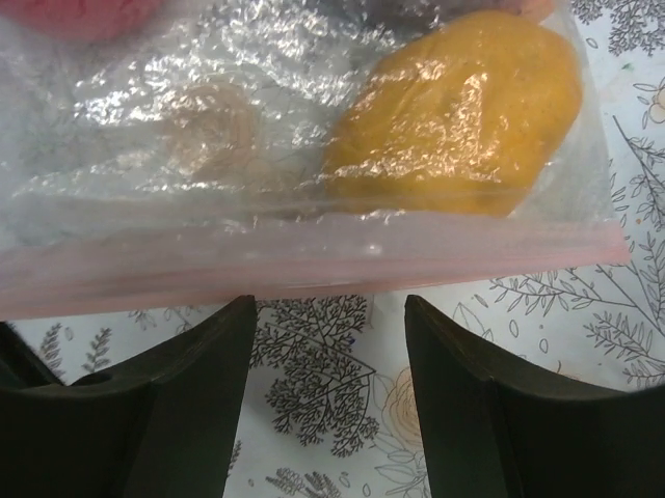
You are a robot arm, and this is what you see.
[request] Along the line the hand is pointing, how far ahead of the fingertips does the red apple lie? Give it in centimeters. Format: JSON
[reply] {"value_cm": 9.1}
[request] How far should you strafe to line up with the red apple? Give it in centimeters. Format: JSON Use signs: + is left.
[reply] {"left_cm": 10.3}
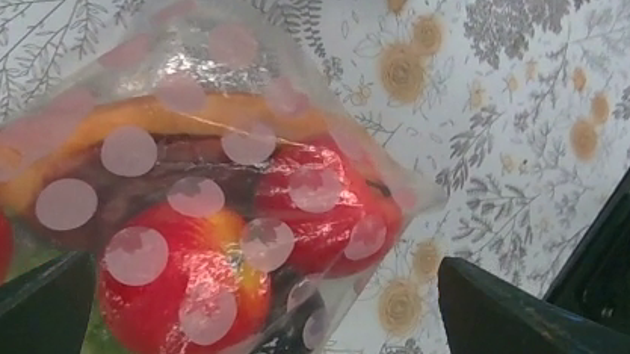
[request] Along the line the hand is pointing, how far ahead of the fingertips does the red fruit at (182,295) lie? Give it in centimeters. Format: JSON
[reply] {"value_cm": 4.6}
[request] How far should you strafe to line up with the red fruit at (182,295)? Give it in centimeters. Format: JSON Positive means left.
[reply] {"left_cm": 3.6}
